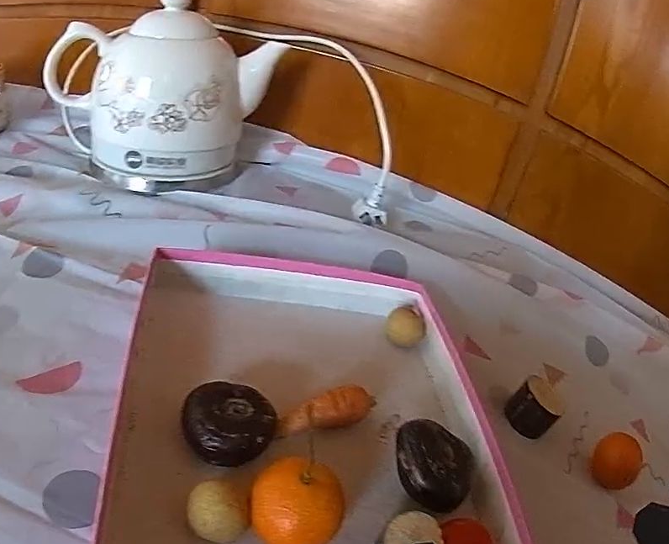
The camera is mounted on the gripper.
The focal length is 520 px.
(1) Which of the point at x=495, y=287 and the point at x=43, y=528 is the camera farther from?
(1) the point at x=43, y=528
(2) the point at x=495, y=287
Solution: 2
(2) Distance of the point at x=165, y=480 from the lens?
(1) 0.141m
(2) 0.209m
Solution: 2
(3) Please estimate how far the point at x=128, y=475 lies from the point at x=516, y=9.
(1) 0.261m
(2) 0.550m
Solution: 2
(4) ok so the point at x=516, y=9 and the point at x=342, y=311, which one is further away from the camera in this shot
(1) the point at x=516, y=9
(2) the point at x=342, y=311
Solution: 1
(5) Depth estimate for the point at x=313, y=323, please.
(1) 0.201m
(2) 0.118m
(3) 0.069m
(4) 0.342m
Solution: 4
